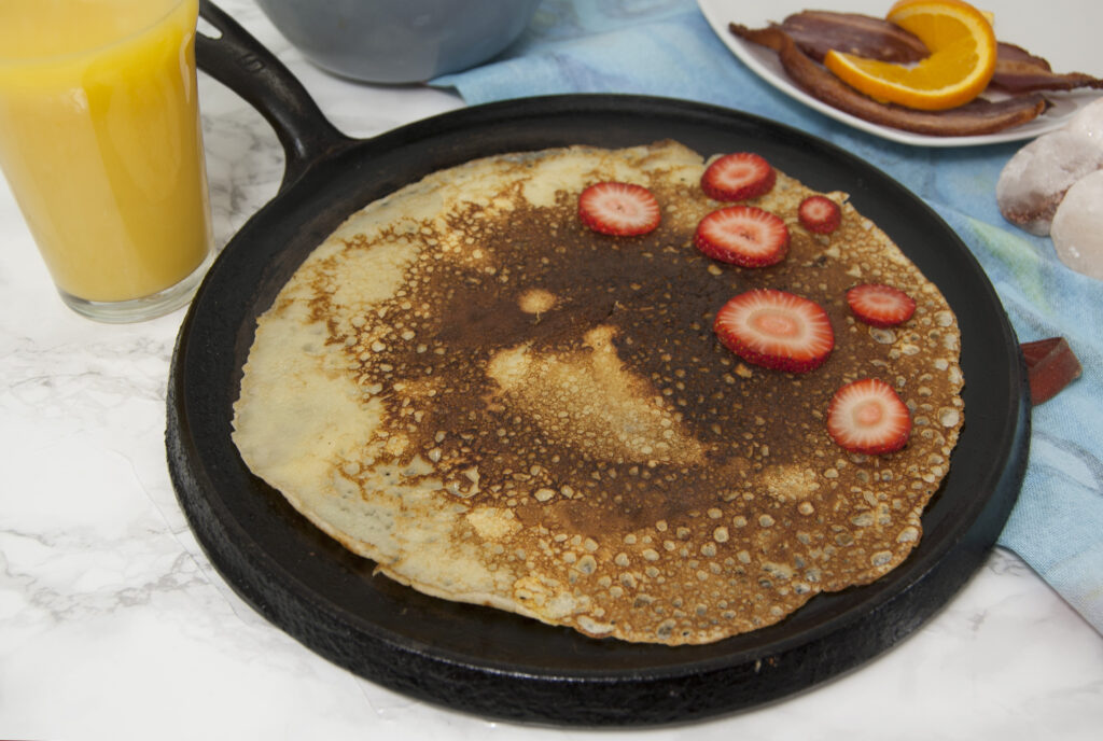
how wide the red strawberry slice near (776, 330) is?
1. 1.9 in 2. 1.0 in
2
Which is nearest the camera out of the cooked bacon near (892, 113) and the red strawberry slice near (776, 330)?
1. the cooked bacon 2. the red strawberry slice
2
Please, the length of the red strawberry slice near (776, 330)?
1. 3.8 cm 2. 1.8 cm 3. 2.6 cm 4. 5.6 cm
1
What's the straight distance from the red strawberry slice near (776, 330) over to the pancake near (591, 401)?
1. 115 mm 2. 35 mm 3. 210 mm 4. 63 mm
4
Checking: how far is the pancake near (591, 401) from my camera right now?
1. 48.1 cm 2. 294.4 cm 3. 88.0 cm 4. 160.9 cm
1
